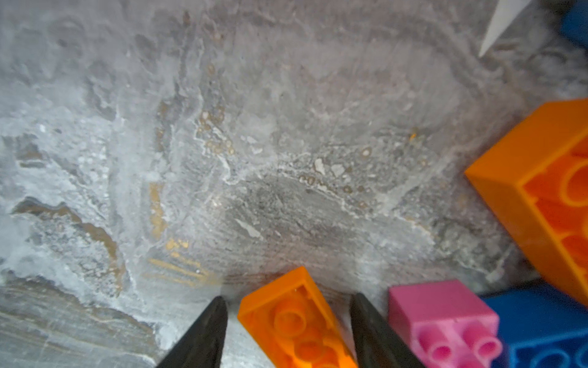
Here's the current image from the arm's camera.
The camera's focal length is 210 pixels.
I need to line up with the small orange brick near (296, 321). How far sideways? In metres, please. Roughly 0.004 metres to the right for the small orange brick near (296, 321).
